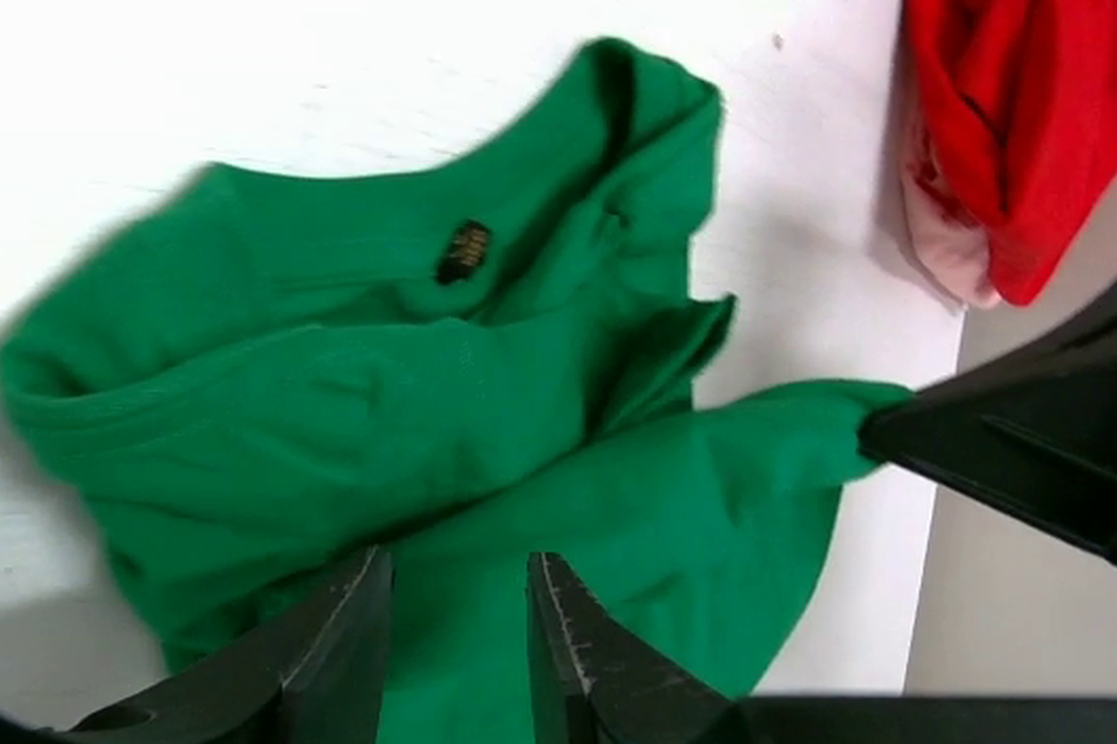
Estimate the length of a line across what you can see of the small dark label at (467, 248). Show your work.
Real span ≈ 1.8 cm
Edges: (449, 284), (481, 224)
Apparent span = √((481 − 449)² + (284 − 224)²) = 68 px
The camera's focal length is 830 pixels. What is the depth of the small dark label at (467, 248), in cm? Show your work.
Distance = focal length × real span ÷ apparent span = 830 × 1.8 ÷ 68 = 22.0 cm
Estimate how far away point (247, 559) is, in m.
0.167
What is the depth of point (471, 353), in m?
0.189
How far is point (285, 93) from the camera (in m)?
0.173
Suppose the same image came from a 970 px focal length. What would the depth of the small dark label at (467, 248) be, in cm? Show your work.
Distance = focal length × real span ÷ apparent span = 970 × 1.8 ÷ 68 = 25.7 cm
